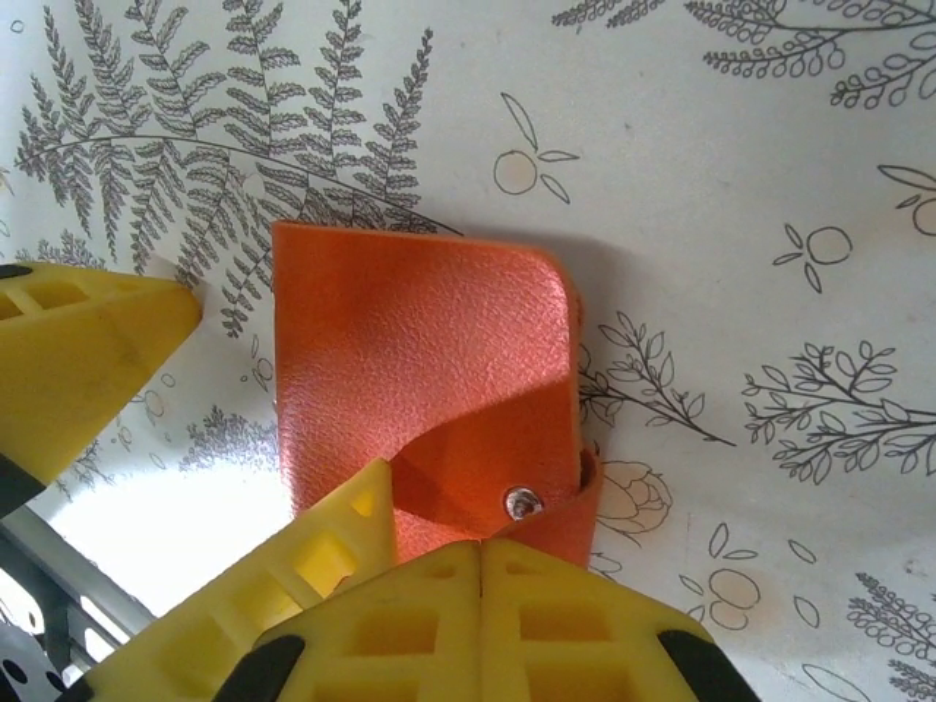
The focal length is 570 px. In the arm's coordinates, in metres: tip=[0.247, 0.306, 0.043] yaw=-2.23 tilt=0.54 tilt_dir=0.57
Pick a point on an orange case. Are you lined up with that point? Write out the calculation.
Orange case: at (427, 350)
Going straight down, the gripper lands at: (527, 512)
Gap right in the picture ≈ -0.020 m
Gap up in the picture ≈ 0.030 m
Picture right, in the arm's axes = (cos(yaw), sin(yaw)) = (cos(-2.23), sin(-2.23)) = (-0.612, -0.790)
Picture up, in the arm's axes = (-sin(yaw), cos(yaw)) = (0.790, -0.612)
Move = gap right × picture right + gap up × picture up = -0.020 × (-0.612, -0.790) + 0.030 × (0.790, -0.612) = (0.036, -0.003) m
Goal = tip + move = (0.247, 0.306) + (0.036, -0.003) = (0.283, 0.303) m
Distance to move = √(0.036² + (-0.003)²) = 0.036 m
Lined up (within 0.02 m)? 0.036 ≥ 0.02, so no
